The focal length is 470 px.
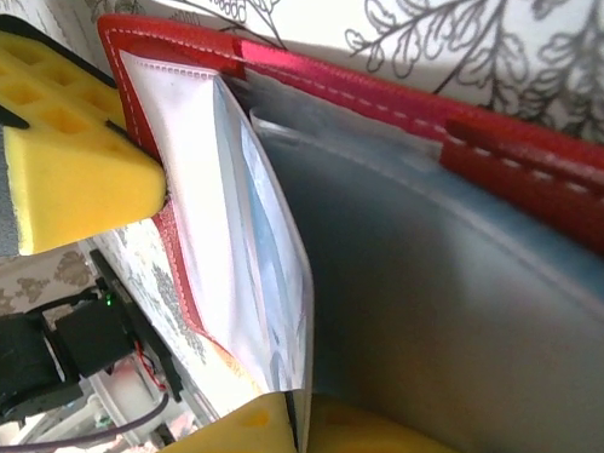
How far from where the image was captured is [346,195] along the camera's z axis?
0.07 meters

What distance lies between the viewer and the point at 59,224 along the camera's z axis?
0.397ft

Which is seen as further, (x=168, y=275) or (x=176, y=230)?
(x=168, y=275)

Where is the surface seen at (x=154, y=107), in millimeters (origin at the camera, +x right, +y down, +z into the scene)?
(-35, -28, 111)

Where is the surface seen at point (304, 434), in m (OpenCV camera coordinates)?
(0.000, 0.030, 0.068)

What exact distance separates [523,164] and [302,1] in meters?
0.04

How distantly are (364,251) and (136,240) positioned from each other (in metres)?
0.22

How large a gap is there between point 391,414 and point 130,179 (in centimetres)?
8.7

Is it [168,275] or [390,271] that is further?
[168,275]

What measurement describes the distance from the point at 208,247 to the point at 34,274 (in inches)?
27.55

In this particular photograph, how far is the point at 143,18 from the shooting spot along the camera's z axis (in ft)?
0.32

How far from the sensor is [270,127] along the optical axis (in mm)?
75

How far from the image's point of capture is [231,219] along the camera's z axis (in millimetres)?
104

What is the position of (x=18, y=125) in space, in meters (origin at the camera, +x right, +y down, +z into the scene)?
(-0.065, -0.023, 0.107)

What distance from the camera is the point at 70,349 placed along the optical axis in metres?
0.41

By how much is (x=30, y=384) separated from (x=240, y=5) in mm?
402

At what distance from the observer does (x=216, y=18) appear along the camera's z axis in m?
0.08

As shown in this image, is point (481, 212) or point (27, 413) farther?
point (27, 413)

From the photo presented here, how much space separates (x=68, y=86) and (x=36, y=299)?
0.70 m

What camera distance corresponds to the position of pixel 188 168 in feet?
0.37

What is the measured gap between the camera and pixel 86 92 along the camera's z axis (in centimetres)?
13.5

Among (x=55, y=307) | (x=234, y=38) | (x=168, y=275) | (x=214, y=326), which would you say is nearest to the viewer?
(x=234, y=38)

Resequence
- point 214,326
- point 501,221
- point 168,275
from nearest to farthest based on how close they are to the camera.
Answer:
point 501,221, point 214,326, point 168,275
